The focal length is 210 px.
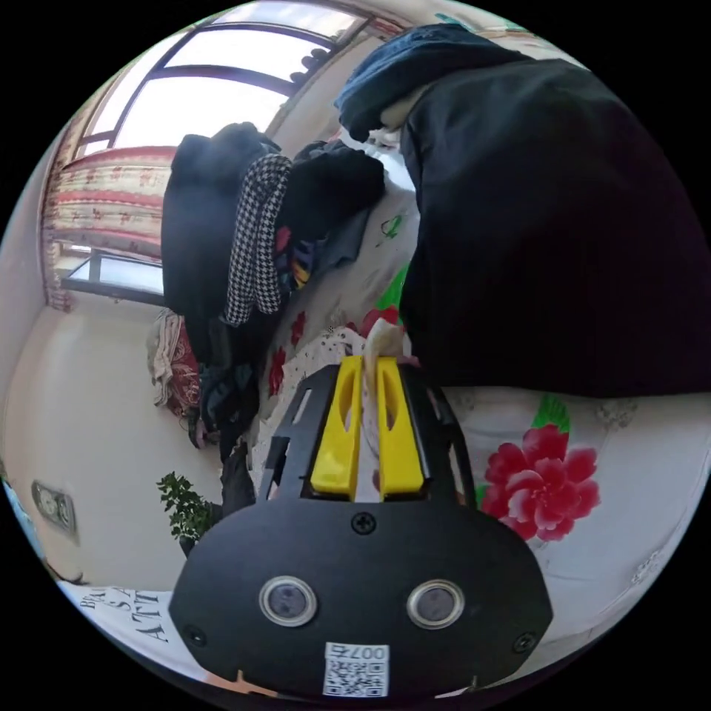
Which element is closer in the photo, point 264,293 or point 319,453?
point 319,453

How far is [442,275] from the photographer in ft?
0.389

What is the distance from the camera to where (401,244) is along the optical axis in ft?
0.774

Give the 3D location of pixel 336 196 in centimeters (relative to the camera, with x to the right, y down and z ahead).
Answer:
(-3.4, -26.6, 27.0)

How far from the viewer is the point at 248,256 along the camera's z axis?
0.299m

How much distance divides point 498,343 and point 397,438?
79 millimetres

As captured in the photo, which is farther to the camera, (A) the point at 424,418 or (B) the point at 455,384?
(B) the point at 455,384

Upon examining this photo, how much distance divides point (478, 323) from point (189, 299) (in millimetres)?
451

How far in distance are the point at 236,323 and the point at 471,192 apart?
43.9cm

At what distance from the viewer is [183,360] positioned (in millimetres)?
1084

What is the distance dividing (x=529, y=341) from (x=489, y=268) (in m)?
0.044

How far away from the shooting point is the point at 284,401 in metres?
0.465

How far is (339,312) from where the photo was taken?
1.078 ft

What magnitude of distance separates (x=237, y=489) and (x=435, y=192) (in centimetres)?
94.2

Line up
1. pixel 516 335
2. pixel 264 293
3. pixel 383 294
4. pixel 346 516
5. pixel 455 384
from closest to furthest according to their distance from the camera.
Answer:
pixel 346 516, pixel 516 335, pixel 455 384, pixel 383 294, pixel 264 293

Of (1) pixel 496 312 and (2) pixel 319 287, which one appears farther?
(2) pixel 319 287

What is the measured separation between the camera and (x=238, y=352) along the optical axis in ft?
2.006

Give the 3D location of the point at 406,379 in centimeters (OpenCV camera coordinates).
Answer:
(2.3, 0.7, 9.8)

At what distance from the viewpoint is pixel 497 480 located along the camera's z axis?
113 mm

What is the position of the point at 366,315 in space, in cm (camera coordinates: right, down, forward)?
(1.1, -6.4, 26.7)

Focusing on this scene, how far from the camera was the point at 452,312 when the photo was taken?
0.389ft

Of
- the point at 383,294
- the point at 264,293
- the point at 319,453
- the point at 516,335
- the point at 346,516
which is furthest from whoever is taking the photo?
the point at 264,293

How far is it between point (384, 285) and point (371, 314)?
40mm
